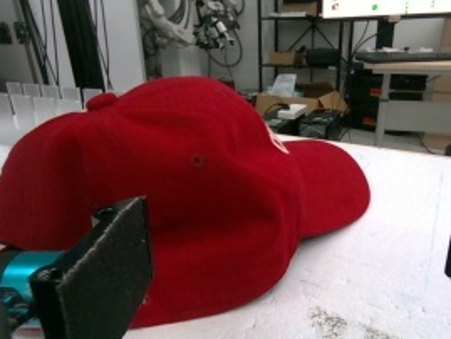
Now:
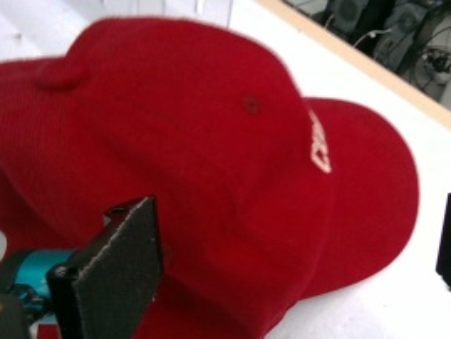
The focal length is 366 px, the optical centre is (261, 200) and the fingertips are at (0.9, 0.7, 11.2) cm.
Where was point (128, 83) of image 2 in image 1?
[144, 93]
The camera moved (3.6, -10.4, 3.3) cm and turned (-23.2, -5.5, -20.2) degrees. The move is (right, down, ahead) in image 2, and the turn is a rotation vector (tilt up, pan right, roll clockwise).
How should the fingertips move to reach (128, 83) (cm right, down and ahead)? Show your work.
Same point in image 1: (144, 93)
Lens distortion: small
Without the rotation = (144, 93) rotated by (23.2, 5.5, 20.2) degrees = (240, -133)
Disparity in y = -133 - 83 = -216 px
Pixels from centre = -133 - 200 = -333 px
Depth = (focal length · move down - pixels from centre · move ahead) / disparity = (366 · (-10.4) - (-333) · 3.3) / (-216) = (-3806.4 - (-1098.9)) / (-216) = -2707.5 / (-216) = 12.5 cm
Right of the camera = (x - centre x) · depth / focal length = (128 - 261) · 12.5 / 366 = -4.5 cm
Down from the camera = (y - centre y) · depth / focal length = (83 - 200) · 12.5 / 366 = -4.0 cm
From the fingertips = (right, down, depth) - fingertips = (-4.5, -4.0, 12.5) - (0.9, 0.7, 11.2) = (-5.4, -4.7, 1.3) cm
Would the fingertips close on that exact spot? no
